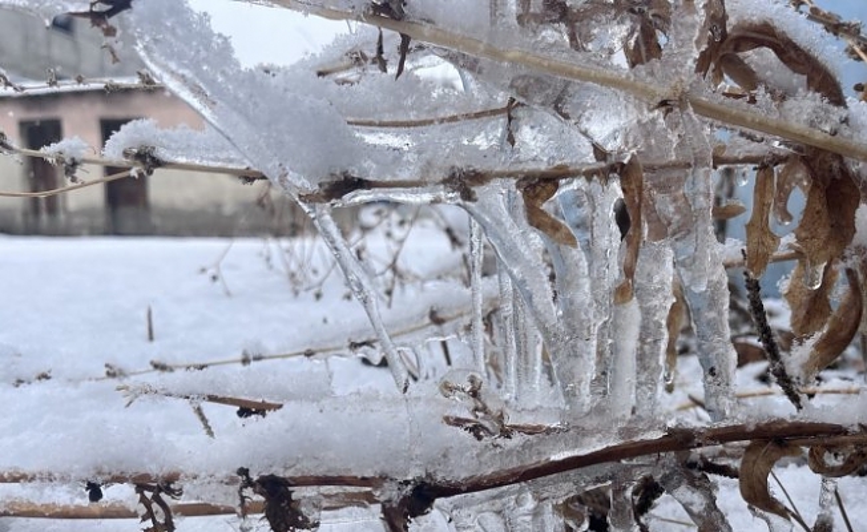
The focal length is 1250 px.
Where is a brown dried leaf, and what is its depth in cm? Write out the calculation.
Location: (821, 238)
Opposite edges: (803, 335), (835, 154)
Size in pixels = √((835 − 803)² + (335 − 154)²) = 184 px
Physical size ≈ 7.0 cm
Depth = focal length × physical size / size in pixels = 1250 × 7.0 / 184 = 47.6 cm
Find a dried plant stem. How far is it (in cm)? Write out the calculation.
Location: (307, 353)
Opposite edges: (100, 377), (495, 305)
Size in pixels = √((495 − 100)² + (377 − 305)²) = 402 px
Physical size ≈ 24.7 cm
Depth = focal length × physical size / size in pixels = 1250 × 24.7 / 402 = 76.8 cm
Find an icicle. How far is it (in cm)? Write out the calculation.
Location: (600, 271)
Opposite edges: (592, 184), (600, 397)
Size in pixels = √((600 − 592)² + (397 − 184)²) = 213 px
Physical size ≈ 8.5 cm
Depth = focal length × physical size / size in pixels = 1250 × 8.5 / 213 = 49.9 cm
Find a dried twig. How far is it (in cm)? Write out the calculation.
Location: (769, 339)
Opposite edges: (743, 254), (797, 408)
Size in pixels = √((797 − 743)² + (408 − 254)²) = 163 px
Physical size ≈ 7.1 cm
Depth = focal length × physical size / size in pixels = 1250 × 7.1 / 163 = 54.4 cm
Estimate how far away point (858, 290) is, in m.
0.494
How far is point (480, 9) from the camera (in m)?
0.427
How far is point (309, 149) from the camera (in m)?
0.409
